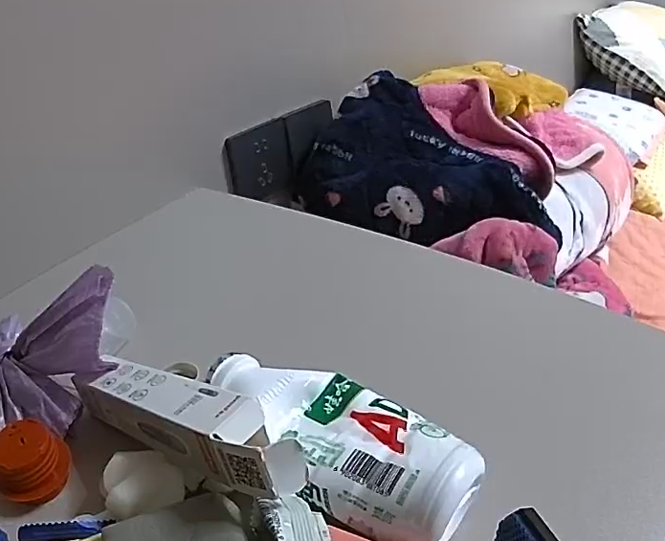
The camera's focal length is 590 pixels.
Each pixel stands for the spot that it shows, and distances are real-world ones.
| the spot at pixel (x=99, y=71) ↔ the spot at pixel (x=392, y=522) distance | 431 millimetres |
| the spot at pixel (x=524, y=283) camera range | 403 millimetres |
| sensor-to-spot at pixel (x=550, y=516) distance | 242 millimetres |
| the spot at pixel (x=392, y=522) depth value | 217 millimetres |
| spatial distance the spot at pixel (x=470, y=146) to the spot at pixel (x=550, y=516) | 443 millimetres |
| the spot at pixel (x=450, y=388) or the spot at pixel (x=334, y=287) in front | the spot at pixel (x=450, y=388) |
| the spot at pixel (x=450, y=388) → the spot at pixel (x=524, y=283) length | 123 millimetres |
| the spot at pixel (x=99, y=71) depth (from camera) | 463 millimetres |
